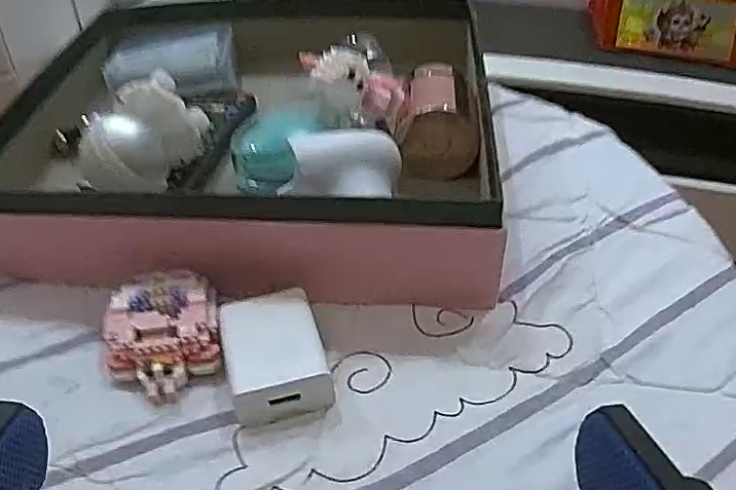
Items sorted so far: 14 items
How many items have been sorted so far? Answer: 14 items
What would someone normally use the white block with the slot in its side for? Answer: It is a plug-in adapter for charging devices through a USB cable.
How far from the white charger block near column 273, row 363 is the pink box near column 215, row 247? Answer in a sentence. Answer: Between the pink box near column 215, row 247 and the white charger block near column 273, row 363, the distance is 0.062 m.
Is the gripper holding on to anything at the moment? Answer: No, nothing
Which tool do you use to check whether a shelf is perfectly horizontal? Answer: A spirit level
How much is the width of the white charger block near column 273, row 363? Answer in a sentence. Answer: To grasp the white charger block near column 273, row 363, the gripper must open about 0.040 m.
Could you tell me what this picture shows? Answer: An open box of assorted small items sits on a white cloth with grey stripes, with a small toy and a white charger in front of it.
